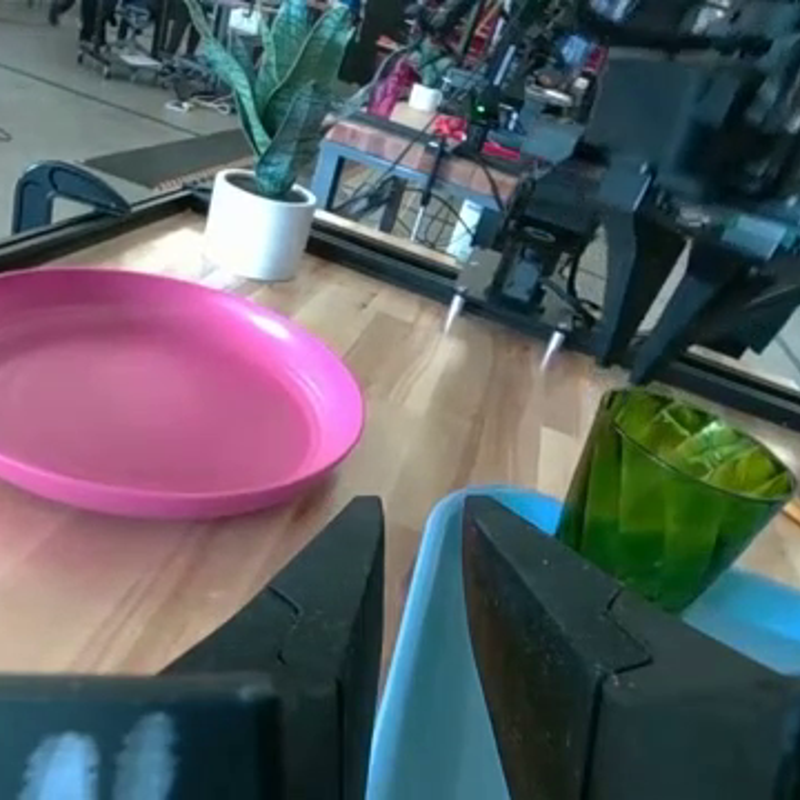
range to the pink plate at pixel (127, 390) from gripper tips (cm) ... 36.0
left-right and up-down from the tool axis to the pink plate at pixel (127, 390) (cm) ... 15.5 left, then 8.4 down
